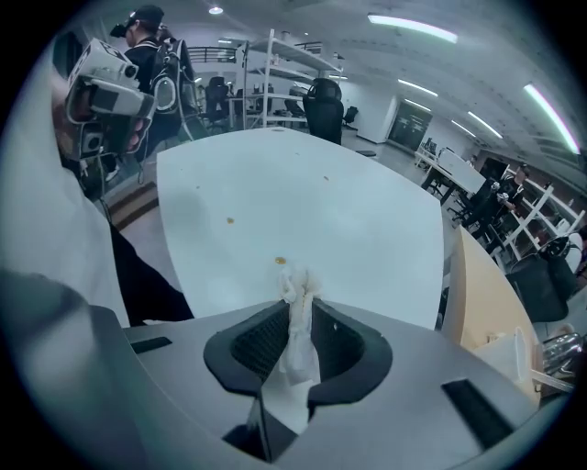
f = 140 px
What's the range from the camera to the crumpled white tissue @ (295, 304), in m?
Roughly 0.110 m from the viewpoint.
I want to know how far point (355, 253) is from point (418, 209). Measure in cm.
The distance is about 24.4 cm.
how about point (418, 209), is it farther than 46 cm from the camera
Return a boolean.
False
